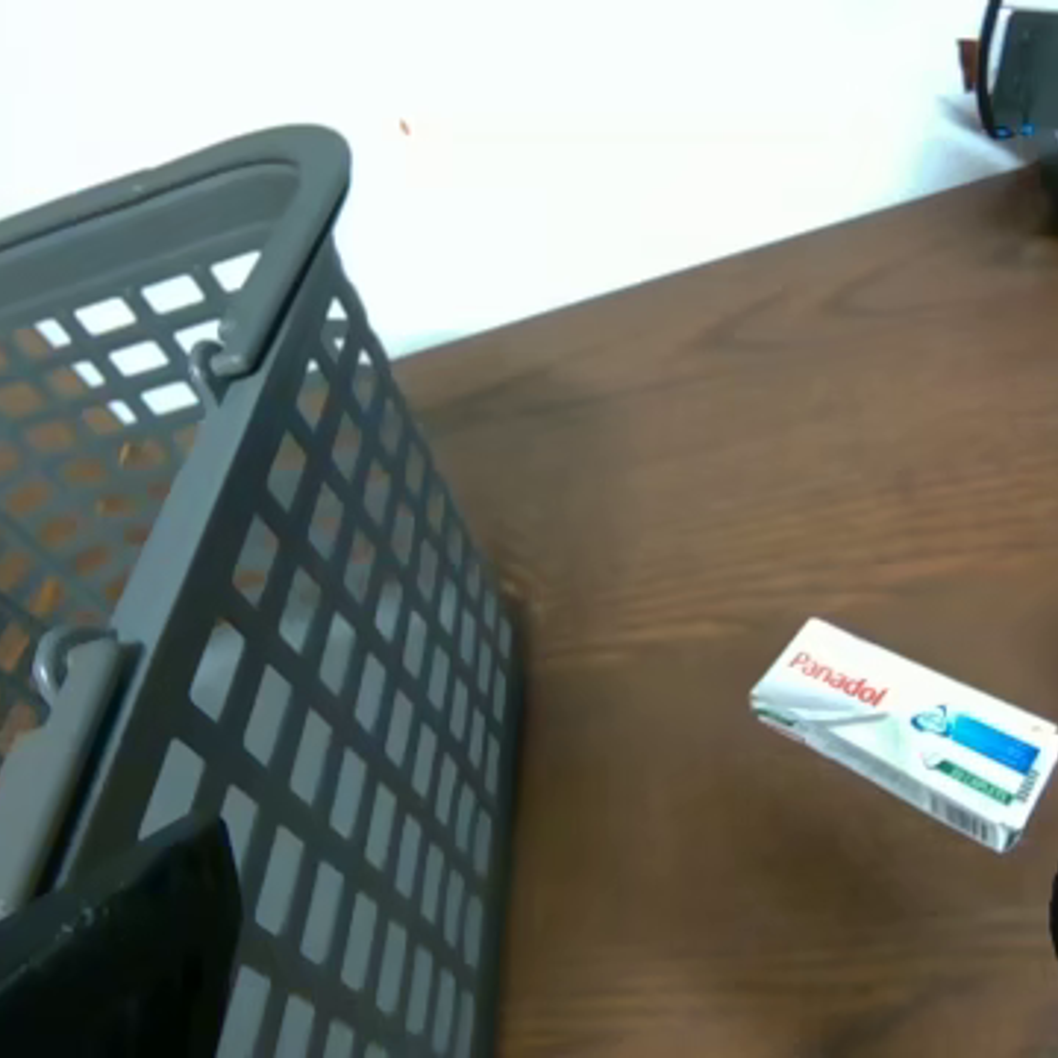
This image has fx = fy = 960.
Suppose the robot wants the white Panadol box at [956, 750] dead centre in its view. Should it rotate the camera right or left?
right

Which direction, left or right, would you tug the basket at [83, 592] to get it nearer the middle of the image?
right

